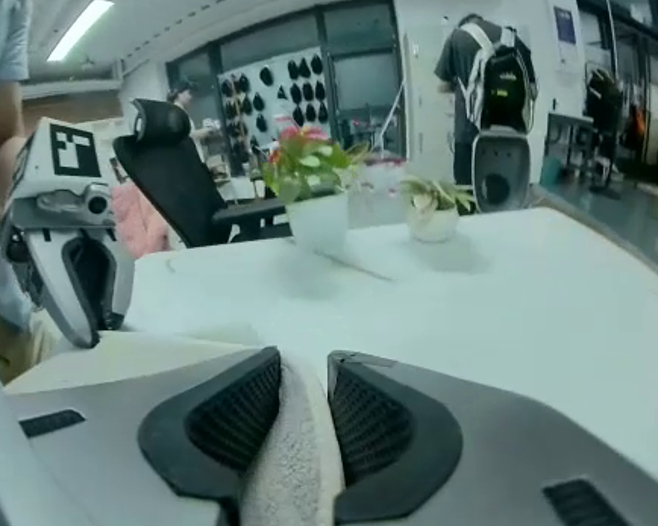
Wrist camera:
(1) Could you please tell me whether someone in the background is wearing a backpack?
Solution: Yes, a person in the background is wearing a backpack.
(2) What is the distance between the camera and the white pot near 317,222? Use centimeters. Format: JSON
Solution: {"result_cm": 24.6}
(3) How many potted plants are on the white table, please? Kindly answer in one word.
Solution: Two
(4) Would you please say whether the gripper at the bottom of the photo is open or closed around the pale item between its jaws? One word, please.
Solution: Closed
(5) Which one is less deep in the scene, the smaller pot near 431,225 or the point at 191,150? Format: JSON
Solution: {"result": "smaller pot near 431,225"}
